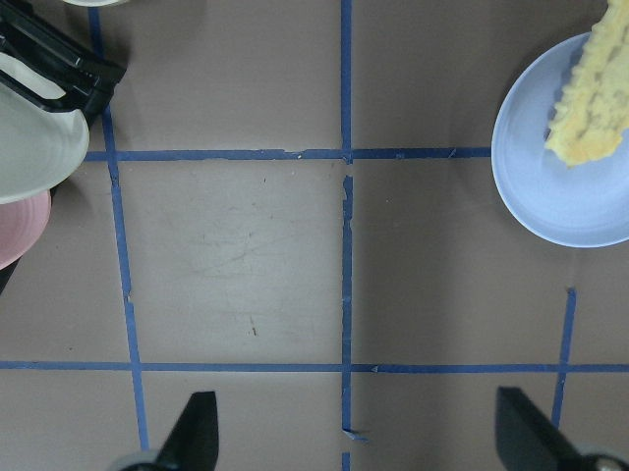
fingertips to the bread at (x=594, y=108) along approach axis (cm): 27.6
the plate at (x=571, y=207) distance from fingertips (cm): 39.9
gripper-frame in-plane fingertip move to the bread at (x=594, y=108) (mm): right: 245; up: 149
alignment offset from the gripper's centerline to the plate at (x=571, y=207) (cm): right: 24.6; up: 5.5
